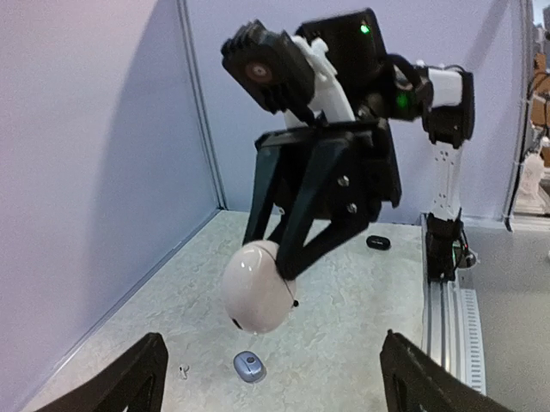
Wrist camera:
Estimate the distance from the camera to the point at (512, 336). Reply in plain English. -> Around 40.5 centimetres.
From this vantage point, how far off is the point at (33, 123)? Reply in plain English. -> Maybe 46.3 centimetres.
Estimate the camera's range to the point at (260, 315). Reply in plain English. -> Looks like 13.1 centimetres.
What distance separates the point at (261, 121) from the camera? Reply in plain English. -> Looks like 92.8 centimetres.
